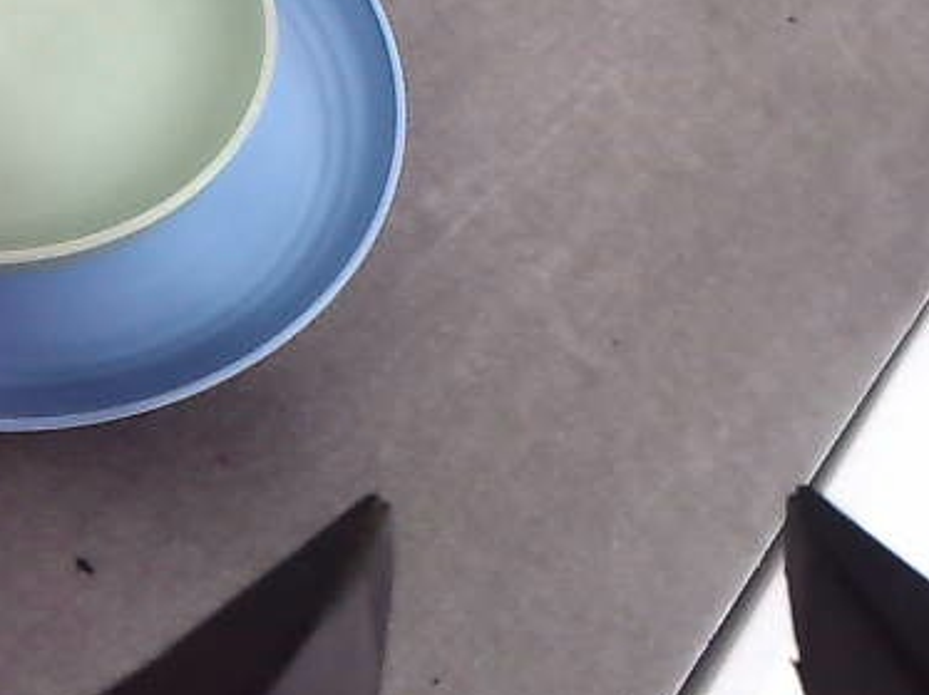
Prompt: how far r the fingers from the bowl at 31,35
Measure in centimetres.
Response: 24.9 centimetres away.

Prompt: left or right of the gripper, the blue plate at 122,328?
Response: Going by the photo, left.

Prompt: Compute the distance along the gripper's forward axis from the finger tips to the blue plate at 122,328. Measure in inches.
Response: About 6.3 inches, forward only.

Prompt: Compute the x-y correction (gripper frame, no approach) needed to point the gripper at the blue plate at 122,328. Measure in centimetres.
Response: Go 12.1 centimetres left and 4.8 centimetres down.

